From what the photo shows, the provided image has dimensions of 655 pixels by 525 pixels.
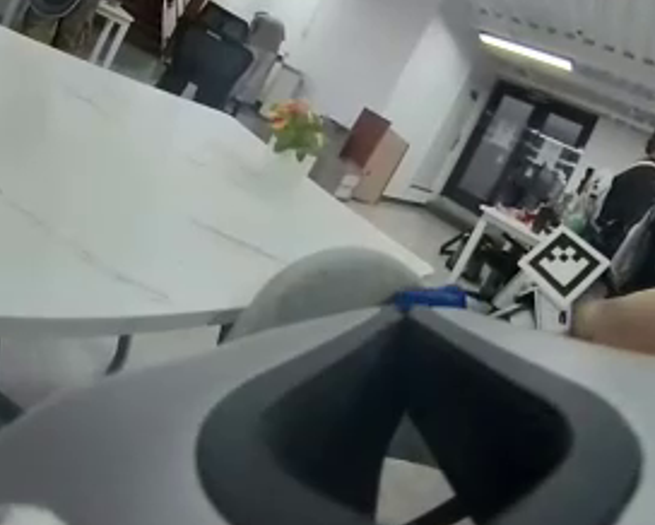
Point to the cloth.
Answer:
(422, 299)

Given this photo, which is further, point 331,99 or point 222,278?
point 331,99

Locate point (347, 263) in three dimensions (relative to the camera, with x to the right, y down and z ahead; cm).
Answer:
(1.9, 0.1, 35.1)

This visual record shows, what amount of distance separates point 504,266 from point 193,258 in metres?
2.877

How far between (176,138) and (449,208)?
4638mm

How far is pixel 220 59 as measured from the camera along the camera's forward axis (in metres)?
1.951

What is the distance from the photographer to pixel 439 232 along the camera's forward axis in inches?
177.56

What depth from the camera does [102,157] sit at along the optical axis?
15.05 inches

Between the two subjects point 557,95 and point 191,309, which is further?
point 557,95

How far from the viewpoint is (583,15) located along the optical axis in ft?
7.847

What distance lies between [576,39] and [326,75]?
312.5 centimetres

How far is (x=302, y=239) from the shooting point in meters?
0.472

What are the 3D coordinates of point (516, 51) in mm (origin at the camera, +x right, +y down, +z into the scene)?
(2087, -2260, 3183)

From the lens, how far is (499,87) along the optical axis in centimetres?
404.2

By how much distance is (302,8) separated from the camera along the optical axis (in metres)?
4.285

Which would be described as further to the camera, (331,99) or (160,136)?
(331,99)

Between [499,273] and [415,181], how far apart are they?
2.333 meters

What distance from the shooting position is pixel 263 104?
4.334m
